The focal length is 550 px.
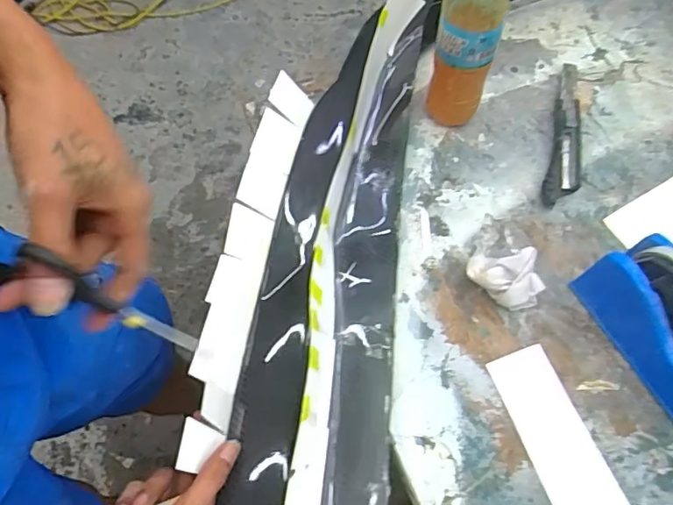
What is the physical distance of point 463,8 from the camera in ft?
1.684

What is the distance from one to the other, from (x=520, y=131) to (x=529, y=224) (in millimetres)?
127

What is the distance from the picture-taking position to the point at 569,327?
0.544m

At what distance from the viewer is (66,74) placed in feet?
1.006

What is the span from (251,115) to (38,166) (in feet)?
1.352

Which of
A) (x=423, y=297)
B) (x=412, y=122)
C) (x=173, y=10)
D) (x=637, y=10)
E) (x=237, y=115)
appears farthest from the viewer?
(x=173, y=10)

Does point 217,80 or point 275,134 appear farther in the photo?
point 217,80

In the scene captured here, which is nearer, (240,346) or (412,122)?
(240,346)

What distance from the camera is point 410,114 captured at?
2.174 ft

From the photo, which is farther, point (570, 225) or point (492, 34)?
point (570, 225)

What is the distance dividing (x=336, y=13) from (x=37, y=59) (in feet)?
5.517

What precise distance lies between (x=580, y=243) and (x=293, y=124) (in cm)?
33.4

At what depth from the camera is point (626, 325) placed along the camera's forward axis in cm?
51.6

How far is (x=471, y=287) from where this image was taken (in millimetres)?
566

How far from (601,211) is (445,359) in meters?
0.246

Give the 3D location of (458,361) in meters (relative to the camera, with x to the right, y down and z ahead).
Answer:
(0.118, 0.105, 0.533)

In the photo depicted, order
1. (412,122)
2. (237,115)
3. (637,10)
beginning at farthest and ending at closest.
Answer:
(237,115), (637,10), (412,122)

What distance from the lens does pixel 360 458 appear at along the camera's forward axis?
455 mm

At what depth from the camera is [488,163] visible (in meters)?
0.635

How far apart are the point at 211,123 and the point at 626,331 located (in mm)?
1374

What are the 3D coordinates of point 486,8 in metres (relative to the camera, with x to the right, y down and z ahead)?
(0.138, -0.224, 0.507)

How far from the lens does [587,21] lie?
2.396 feet

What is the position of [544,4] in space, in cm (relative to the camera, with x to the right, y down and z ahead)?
(28.5, -33.9, 75.8)
